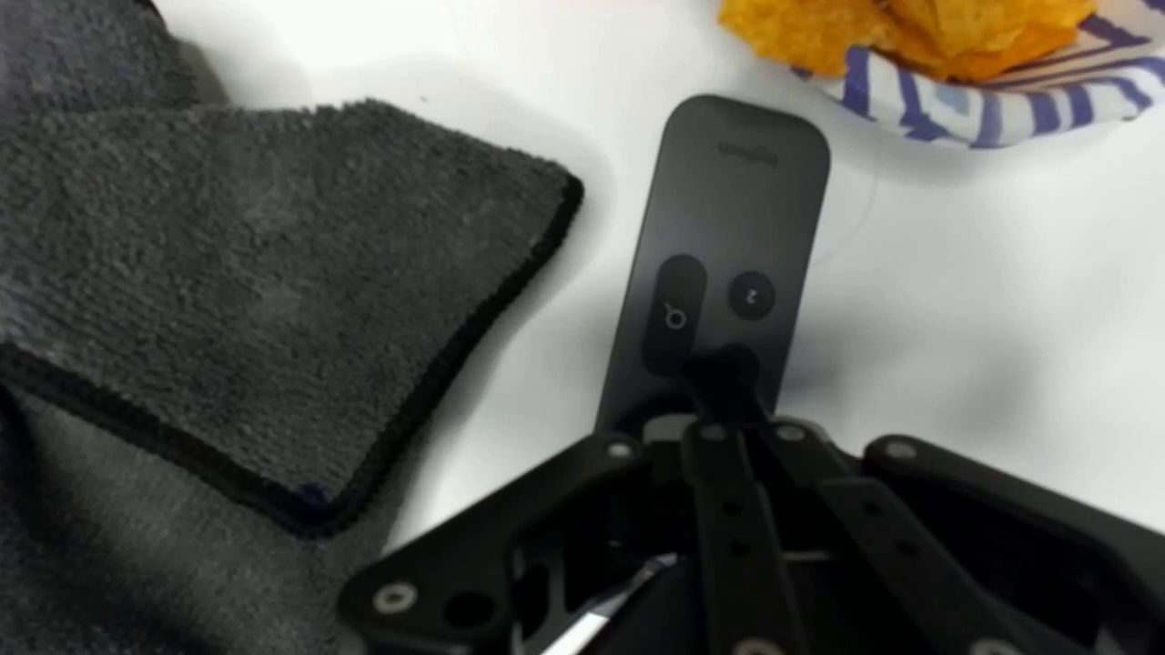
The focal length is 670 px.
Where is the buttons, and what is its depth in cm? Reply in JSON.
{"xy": [752, 297], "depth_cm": 18.2}
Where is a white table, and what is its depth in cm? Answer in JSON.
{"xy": [1001, 291], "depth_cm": 18.9}
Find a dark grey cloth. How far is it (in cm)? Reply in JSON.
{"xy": [274, 246], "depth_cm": 13.6}
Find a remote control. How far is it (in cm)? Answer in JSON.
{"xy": [733, 205], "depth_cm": 18.1}
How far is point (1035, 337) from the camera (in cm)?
19.0
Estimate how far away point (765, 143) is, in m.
0.18
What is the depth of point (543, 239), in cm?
15.0
